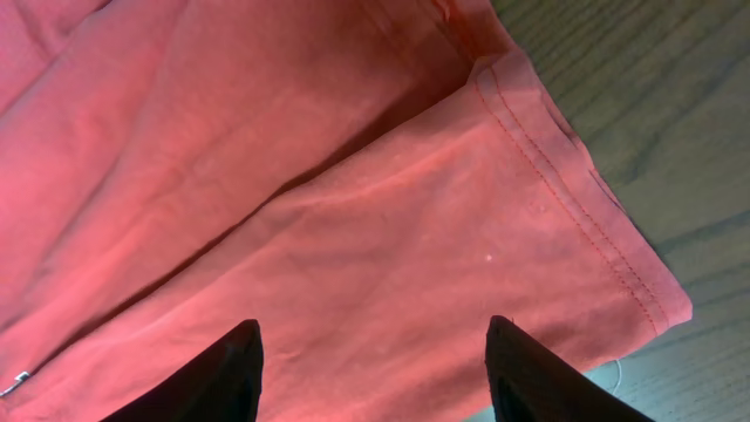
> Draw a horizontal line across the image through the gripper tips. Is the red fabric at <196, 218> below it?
Nope.
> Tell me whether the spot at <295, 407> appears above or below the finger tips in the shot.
Below.
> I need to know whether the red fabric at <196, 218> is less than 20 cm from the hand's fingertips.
Yep.
